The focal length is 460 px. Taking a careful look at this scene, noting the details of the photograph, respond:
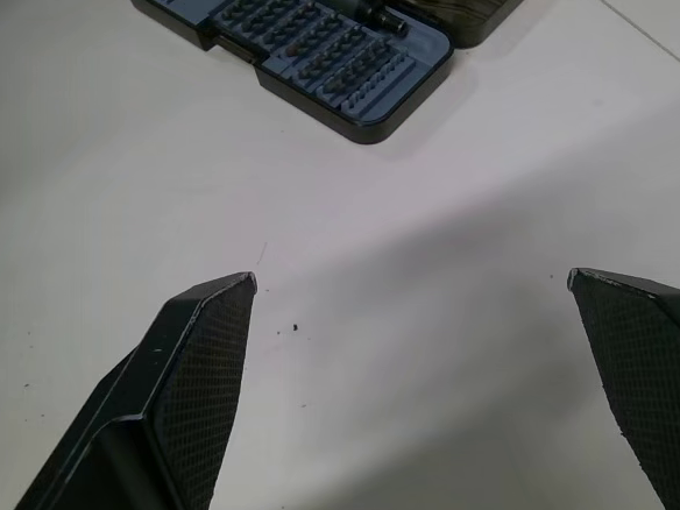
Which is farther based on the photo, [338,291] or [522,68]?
[522,68]

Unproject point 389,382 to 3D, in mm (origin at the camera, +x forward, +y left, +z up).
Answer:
(167, -18, -47)

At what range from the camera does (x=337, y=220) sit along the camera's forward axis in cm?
20.5

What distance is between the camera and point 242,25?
251 mm

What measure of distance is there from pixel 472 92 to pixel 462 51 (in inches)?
1.22

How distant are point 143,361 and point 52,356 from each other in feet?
0.495

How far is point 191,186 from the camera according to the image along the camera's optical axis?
0.714 ft

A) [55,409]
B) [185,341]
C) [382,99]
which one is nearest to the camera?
[185,341]

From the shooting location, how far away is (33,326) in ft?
0.627

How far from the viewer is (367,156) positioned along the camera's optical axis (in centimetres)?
22.3

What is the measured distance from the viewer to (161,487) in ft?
0.204

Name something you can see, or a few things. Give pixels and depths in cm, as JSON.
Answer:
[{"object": "case", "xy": [330, 56], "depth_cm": 24.0}]

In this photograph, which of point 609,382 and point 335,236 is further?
point 335,236

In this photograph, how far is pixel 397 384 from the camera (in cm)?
16.6

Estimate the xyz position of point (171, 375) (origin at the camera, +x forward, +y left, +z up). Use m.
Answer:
(0.063, 0.023, -0.017)

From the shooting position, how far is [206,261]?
0.650ft
